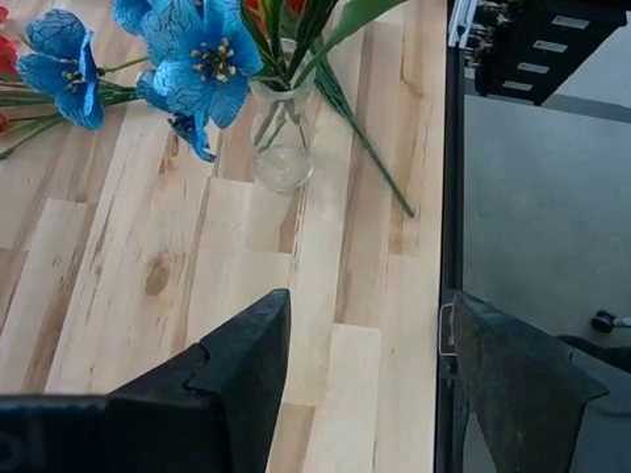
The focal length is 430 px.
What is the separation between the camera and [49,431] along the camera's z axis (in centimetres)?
3.5

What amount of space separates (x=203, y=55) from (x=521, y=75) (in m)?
0.637

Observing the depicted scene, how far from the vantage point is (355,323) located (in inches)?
14.60

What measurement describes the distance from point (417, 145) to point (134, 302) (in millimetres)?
302

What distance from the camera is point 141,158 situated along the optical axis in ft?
1.320

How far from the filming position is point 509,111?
1471mm

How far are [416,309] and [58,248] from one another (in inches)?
12.36

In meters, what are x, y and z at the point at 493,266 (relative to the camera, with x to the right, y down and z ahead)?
(0.557, 0.092, 1.296)

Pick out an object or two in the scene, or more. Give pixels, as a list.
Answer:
- clear glass vase [281, 138]

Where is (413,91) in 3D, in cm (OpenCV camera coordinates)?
(10.5, -15.4, 44.8)

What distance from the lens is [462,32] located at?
18.42 inches

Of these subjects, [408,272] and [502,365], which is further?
[408,272]

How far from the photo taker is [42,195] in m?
0.385

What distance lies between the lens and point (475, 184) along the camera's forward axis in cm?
137.5

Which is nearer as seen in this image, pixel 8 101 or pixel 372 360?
pixel 372 360

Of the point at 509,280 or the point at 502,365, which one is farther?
the point at 509,280

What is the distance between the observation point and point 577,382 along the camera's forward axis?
0.061 meters

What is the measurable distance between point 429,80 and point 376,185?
0.141 metres
